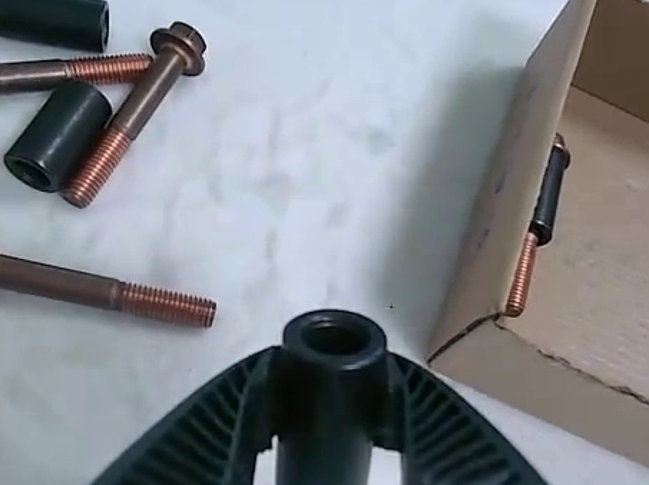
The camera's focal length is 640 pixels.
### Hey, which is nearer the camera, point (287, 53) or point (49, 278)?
point (49, 278)

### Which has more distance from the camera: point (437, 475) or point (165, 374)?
point (165, 374)

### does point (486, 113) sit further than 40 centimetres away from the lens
no

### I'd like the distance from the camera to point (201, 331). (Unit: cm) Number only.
20.5

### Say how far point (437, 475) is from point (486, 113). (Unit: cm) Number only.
20.3

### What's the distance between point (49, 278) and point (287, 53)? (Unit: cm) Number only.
12.8

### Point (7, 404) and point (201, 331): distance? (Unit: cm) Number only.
5.7

